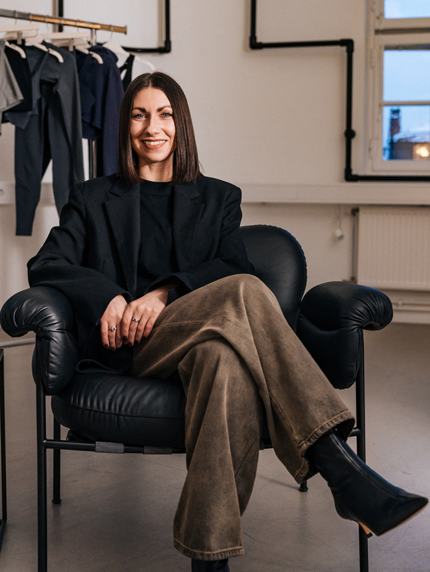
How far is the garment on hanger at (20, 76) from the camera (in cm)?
321.1
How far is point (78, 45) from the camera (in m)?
3.373
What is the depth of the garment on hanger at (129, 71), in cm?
352.0
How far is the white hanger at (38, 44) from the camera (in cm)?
326.0
